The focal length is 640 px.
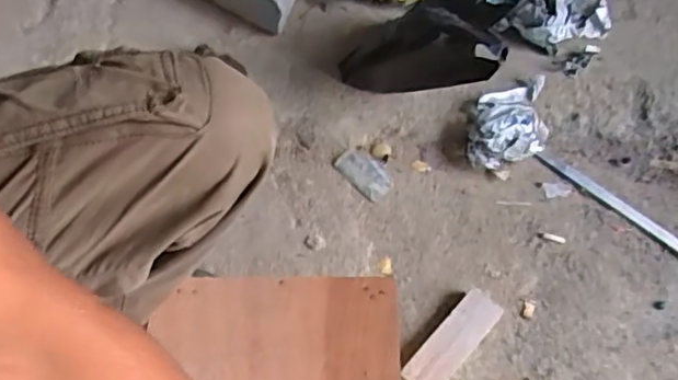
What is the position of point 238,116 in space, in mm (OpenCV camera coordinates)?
(-65, -48, 417)

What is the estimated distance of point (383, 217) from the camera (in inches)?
35.20

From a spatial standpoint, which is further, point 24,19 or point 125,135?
point 24,19

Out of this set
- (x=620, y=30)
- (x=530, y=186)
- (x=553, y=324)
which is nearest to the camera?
(x=553, y=324)

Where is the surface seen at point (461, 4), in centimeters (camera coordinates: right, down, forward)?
(17.3, -26.1, 89.4)

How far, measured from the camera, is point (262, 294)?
0.583m

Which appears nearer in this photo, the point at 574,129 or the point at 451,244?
the point at 451,244

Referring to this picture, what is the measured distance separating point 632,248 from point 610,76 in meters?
0.295

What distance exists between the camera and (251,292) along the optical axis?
1.911 ft

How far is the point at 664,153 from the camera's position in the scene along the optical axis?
977 mm

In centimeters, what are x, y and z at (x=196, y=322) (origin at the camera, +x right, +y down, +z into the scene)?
(-12.5, 11.7, 56.6)

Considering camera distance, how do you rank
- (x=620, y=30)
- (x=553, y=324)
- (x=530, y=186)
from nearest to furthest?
(x=553, y=324) < (x=530, y=186) < (x=620, y=30)

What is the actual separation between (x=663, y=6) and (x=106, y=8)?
0.951 metres

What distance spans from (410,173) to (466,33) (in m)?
0.226

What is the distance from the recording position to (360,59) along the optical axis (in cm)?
91.7

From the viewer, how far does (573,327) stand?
81.7cm

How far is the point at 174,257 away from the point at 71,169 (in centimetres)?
11.1

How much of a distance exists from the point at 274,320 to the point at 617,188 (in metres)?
0.611

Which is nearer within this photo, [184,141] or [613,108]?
[184,141]

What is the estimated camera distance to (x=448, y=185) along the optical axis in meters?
0.926

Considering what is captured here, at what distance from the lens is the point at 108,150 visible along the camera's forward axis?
389 mm

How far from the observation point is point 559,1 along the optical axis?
3.426ft

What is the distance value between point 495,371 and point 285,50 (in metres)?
0.563
